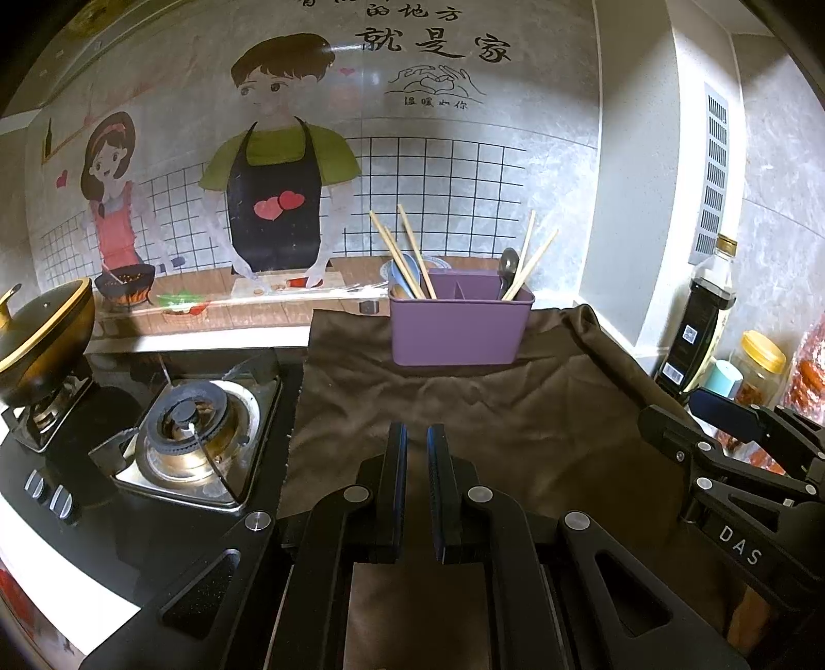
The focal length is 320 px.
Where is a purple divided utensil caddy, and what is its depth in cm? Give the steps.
Location: (468, 327)
Opposite edges: (391, 317), (527, 317)
Size in pixels = 527 - 391 = 136 px
True size ≈ 17.9 cm
Depth = focal length * true size / size in pixels = 320 * 17.9 / 136 = 42.1 cm
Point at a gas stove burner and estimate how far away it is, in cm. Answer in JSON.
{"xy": [199, 405], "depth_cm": 31.1}
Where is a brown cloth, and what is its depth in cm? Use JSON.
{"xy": [545, 426], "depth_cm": 33.9}
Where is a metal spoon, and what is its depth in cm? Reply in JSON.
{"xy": [508, 261], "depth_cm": 43.6}
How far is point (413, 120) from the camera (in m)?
0.382
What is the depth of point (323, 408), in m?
0.345
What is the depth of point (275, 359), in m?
0.379
